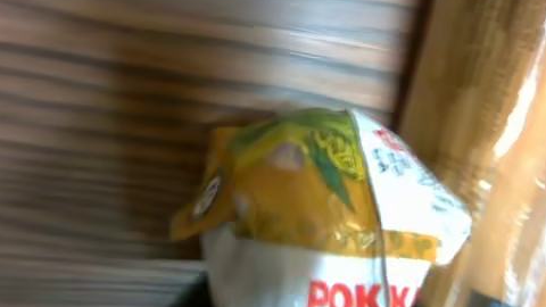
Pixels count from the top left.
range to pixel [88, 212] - 10.1 centimetres.
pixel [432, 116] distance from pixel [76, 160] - 9.0 centimetres.
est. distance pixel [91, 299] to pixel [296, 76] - 8.5 centimetres.
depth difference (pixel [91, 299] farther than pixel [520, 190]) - 3.1 centimetres.
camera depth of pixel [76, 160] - 9.8 centimetres.
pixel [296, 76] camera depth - 9.9 centimetres.
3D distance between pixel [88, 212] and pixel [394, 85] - 9.1 centimetres.
